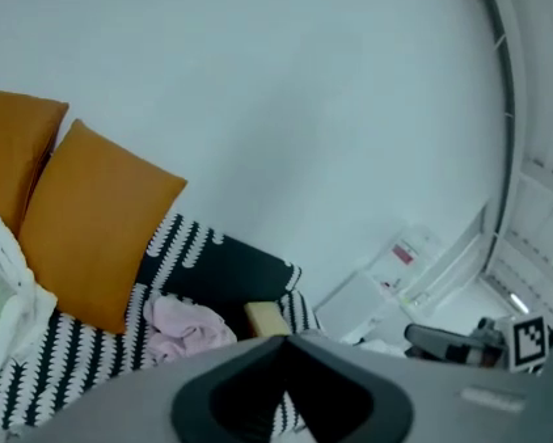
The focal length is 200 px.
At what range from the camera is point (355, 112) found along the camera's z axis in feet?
2.813

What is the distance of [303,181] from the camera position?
94.9cm

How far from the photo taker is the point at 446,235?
5.901 feet

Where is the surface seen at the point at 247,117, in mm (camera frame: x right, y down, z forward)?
(-112, -406, 727)

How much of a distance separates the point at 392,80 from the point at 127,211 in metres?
1.305

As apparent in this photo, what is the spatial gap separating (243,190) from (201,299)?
57.8cm

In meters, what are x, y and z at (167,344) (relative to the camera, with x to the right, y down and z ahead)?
(-0.380, 0.417, 0.554)

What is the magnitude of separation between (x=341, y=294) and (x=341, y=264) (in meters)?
0.263

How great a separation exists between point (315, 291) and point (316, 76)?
131.0cm

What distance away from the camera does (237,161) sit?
80.1 cm

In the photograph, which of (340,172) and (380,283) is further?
(380,283)

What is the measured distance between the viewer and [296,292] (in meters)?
1.148

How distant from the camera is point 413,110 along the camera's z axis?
947mm

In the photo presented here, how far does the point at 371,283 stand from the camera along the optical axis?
4.214 feet

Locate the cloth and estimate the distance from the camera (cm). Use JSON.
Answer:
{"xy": [185, 324], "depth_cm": 61.7}

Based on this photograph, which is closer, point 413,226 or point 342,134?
point 342,134

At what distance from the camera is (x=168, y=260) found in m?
0.772

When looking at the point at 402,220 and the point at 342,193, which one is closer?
the point at 342,193
